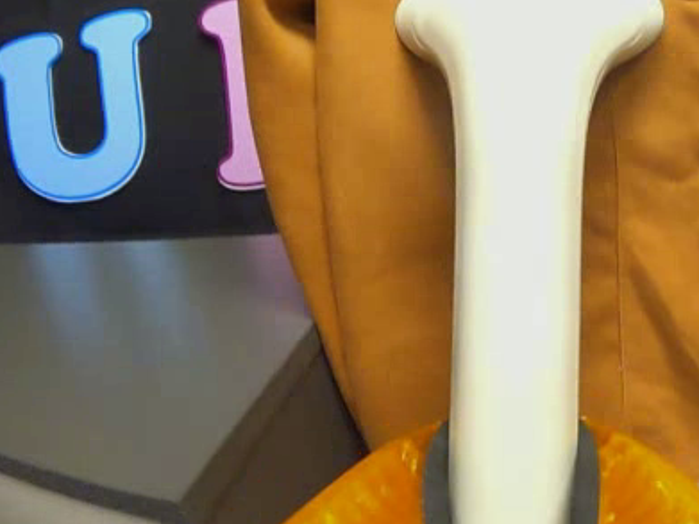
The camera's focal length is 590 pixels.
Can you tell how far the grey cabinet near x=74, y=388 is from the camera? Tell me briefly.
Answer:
The grey cabinet near x=74, y=388 sits about 9.2 inches away.
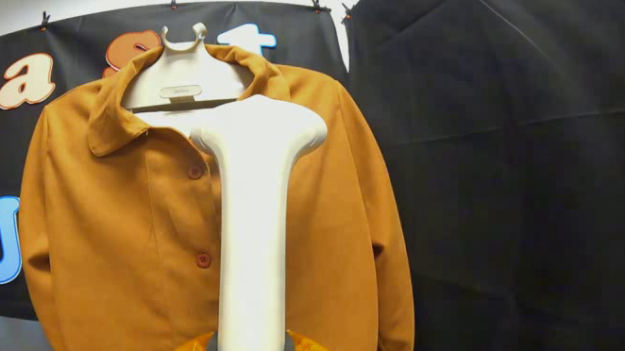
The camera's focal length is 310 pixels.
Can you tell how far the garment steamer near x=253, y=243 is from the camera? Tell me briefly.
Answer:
The garment steamer near x=253, y=243 sits about 4.9 inches away.
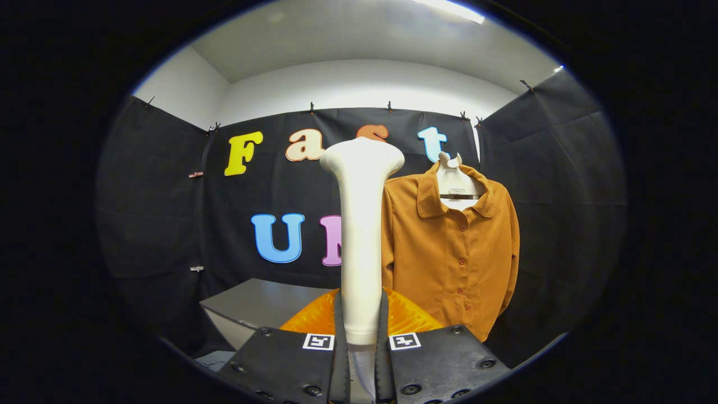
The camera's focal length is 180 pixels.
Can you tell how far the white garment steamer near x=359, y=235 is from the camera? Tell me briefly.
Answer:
The white garment steamer near x=359, y=235 sits about 5.1 inches away.
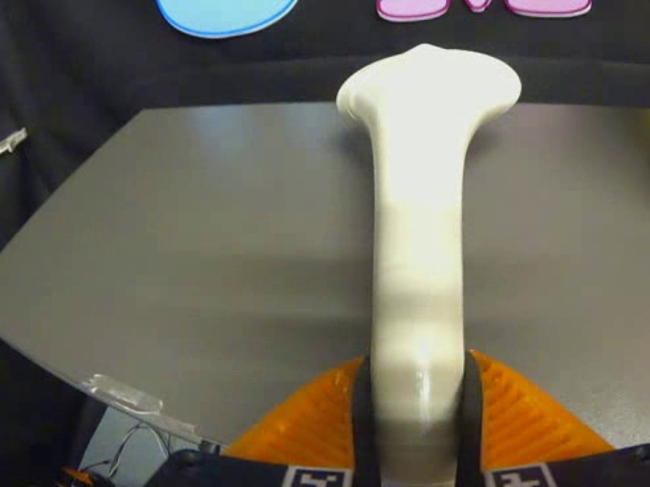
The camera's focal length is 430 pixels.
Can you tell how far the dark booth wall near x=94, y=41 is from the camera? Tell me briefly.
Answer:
The dark booth wall near x=94, y=41 sits about 26.3 inches away.
